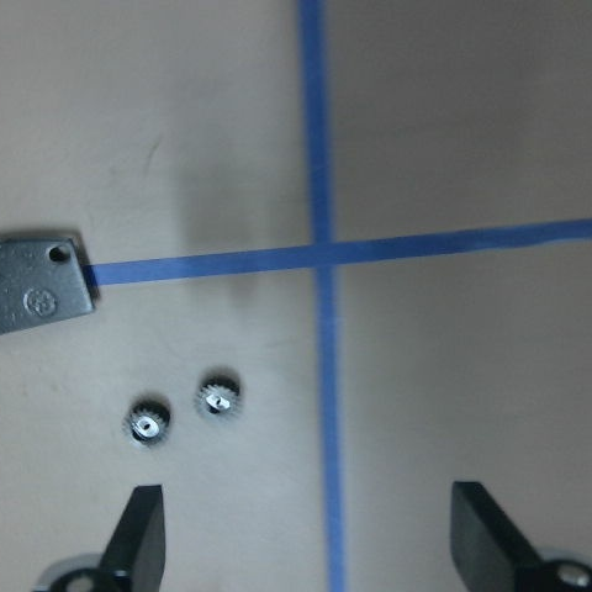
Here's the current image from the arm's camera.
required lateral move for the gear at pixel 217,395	Left
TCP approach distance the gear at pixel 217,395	0.11 m
